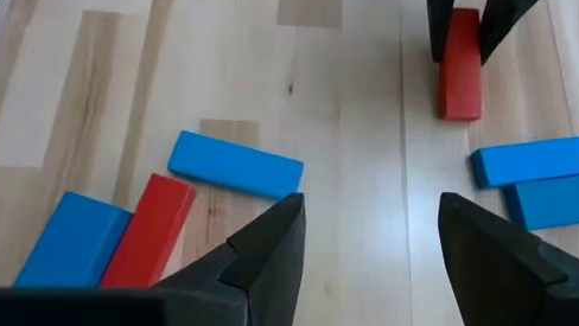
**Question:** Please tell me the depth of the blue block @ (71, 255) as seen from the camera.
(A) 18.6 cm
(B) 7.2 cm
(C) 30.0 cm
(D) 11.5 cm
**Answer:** A

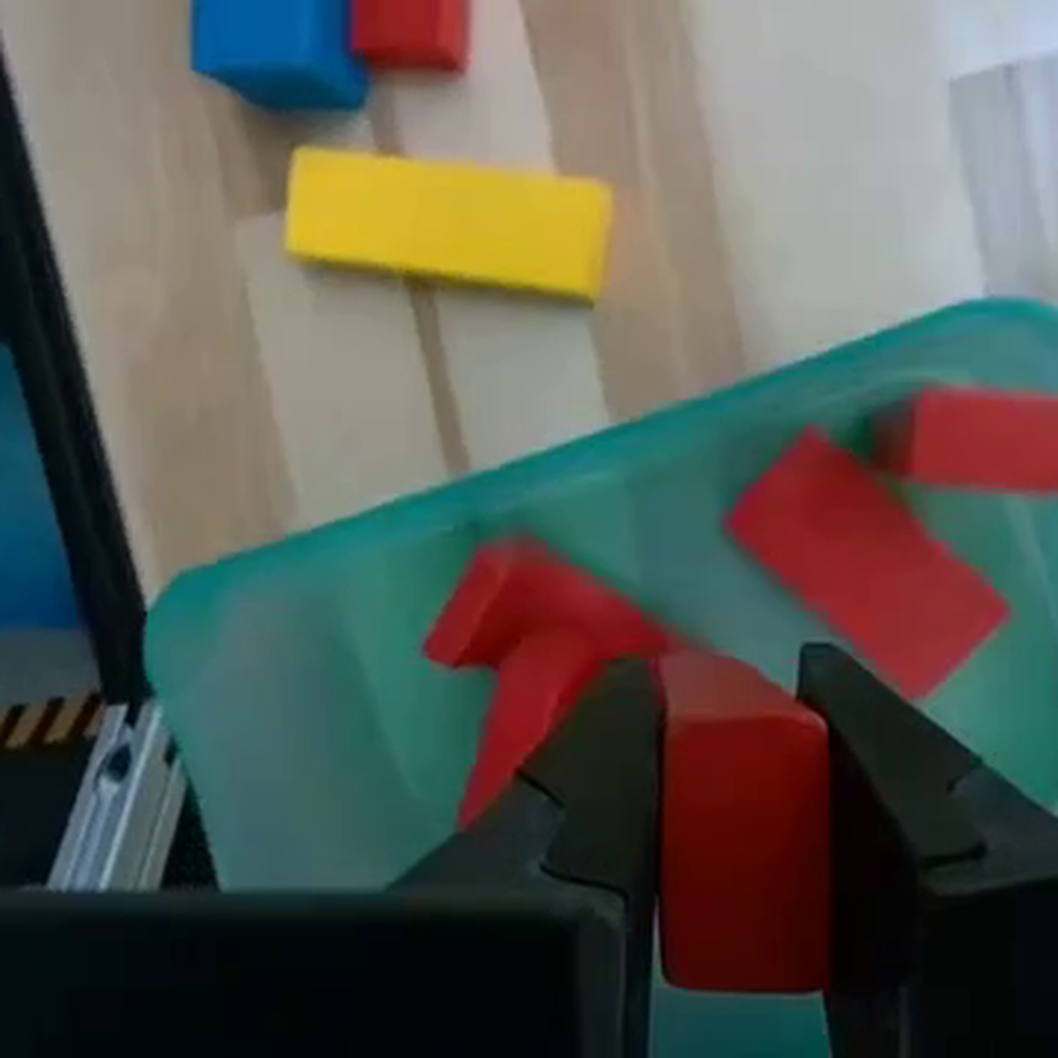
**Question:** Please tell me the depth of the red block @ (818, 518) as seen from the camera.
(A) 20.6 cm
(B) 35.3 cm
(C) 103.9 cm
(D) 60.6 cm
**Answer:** A

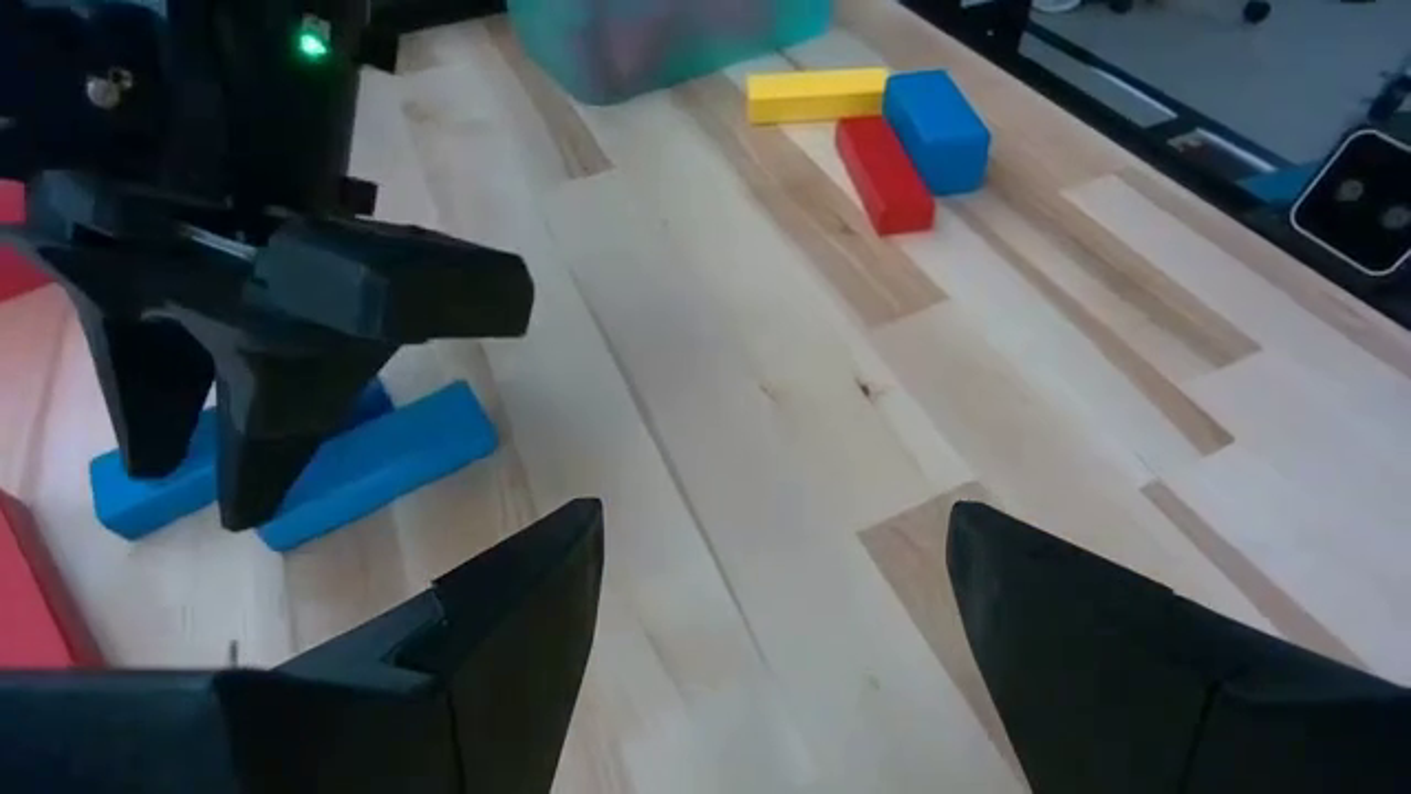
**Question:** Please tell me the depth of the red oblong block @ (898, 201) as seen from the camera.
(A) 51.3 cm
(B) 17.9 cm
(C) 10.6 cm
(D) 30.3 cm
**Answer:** D

